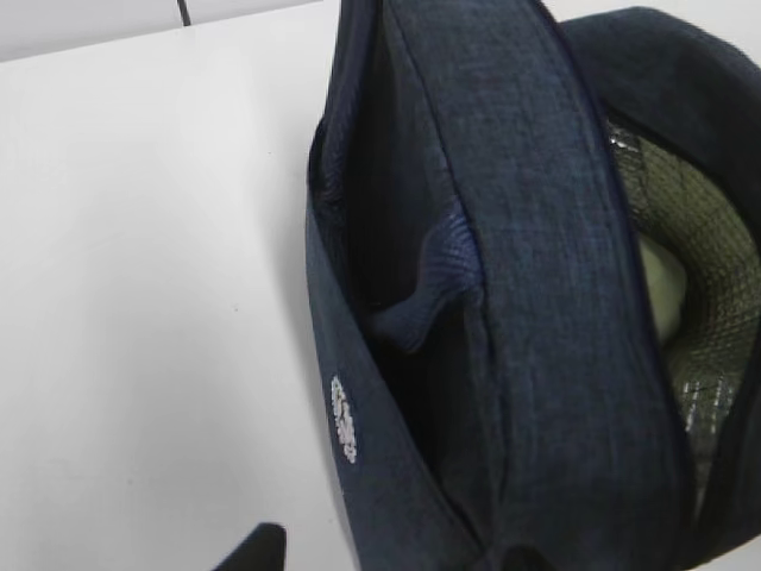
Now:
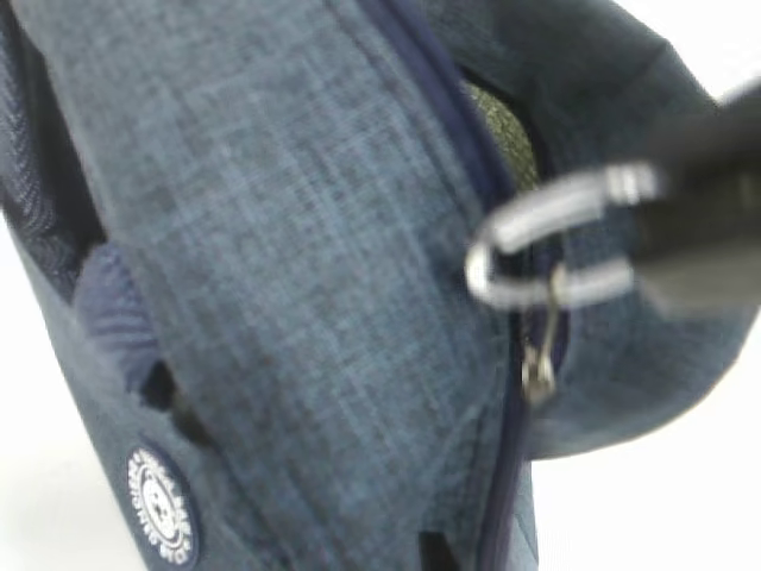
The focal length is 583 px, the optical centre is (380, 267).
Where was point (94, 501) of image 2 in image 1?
[290, 400]
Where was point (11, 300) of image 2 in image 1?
[256, 242]
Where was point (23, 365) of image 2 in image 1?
[257, 291]
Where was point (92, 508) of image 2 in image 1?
[287, 405]
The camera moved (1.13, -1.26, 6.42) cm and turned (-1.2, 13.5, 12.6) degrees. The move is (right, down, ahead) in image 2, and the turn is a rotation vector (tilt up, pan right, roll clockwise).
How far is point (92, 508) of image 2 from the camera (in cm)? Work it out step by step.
Match in image 1: (287, 405)
Lens distortion: small
Without the rotation = (287, 405) rotated by (1.2, -13.5, -12.6) degrees = (174, 434)
Shift in x = 174 − 92 = 82 px
Pixels from centre = 174 − 380 = -206 px
Depth = (focal length × move right − pixels from centre × move ahead) / shift = (583 × 1.13 − (-206) × 6.42) / 82 = (658.79 − (-1322.52)) / 82 = 1981.31 / 82 = 24.2 cm
